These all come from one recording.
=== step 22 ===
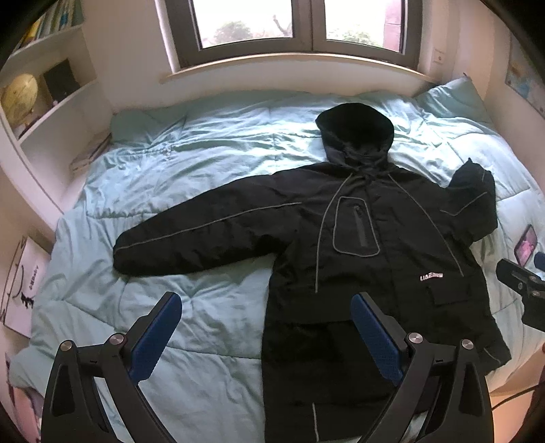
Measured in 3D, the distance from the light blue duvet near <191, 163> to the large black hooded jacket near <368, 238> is 0.527 m.
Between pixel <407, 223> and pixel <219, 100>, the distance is 0.829 m.
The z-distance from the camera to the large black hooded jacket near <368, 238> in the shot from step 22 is 0.426 m.
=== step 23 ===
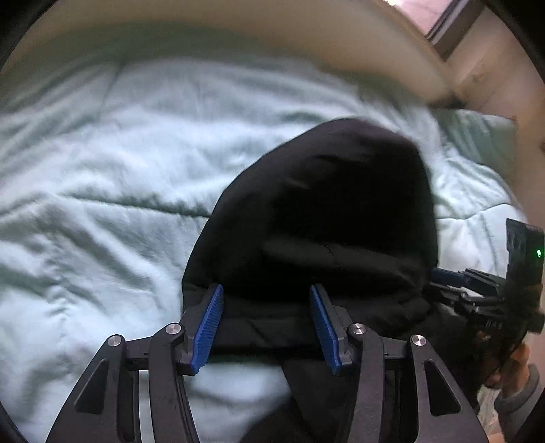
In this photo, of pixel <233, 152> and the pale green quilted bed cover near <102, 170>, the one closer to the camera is the pale green quilted bed cover near <102, 170>.
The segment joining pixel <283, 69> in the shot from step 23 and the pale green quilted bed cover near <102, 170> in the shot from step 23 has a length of 0.277 m.
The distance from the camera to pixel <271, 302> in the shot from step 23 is 0.128 m.
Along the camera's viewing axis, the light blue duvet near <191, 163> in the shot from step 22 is 0.579 m out.
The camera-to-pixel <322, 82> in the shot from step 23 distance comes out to 0.273 m.
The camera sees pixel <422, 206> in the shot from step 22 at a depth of 0.462 m.
